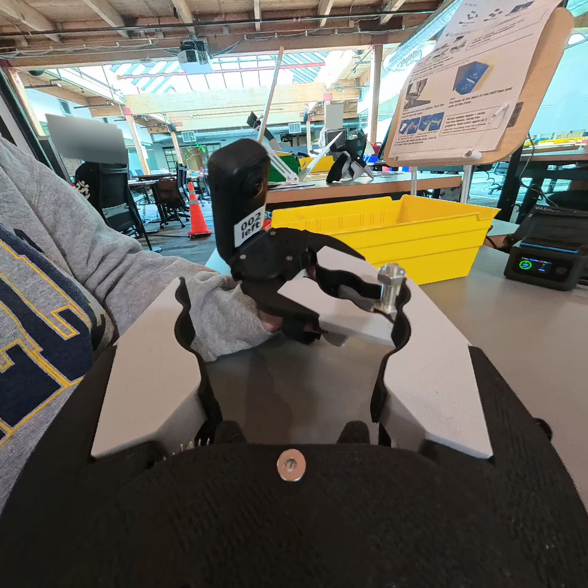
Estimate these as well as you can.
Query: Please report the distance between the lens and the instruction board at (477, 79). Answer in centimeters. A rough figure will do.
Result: about 51 cm
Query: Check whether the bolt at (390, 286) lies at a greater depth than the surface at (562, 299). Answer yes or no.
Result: no
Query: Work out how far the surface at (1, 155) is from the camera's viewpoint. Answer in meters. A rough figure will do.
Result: about 0.24 m
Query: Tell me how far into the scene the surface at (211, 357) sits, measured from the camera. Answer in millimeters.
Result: about 269 mm
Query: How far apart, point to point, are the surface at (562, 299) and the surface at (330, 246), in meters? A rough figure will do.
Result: about 0.32 m
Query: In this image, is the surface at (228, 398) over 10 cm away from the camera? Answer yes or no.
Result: yes
